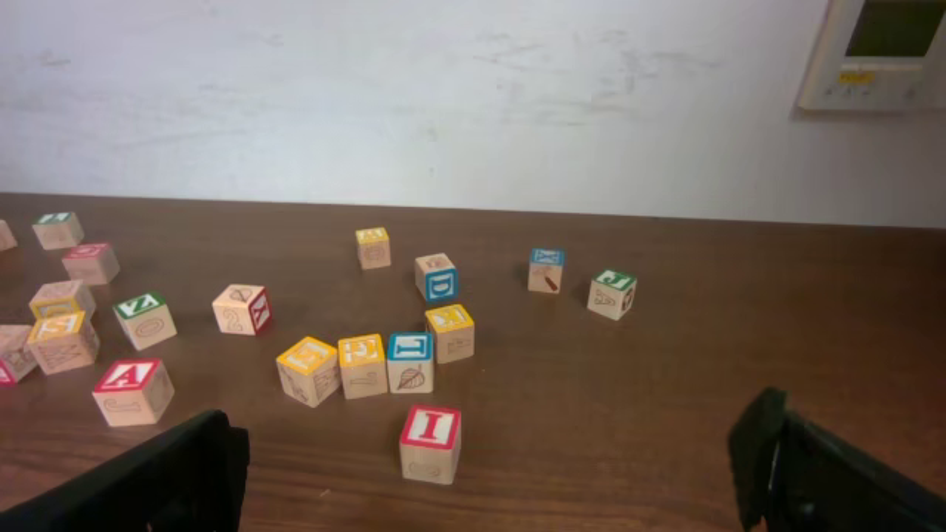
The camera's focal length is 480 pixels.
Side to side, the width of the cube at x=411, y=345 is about 3 centimeters.
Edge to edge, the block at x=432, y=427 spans 3 centimeters.
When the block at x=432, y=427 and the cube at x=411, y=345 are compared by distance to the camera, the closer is the block.
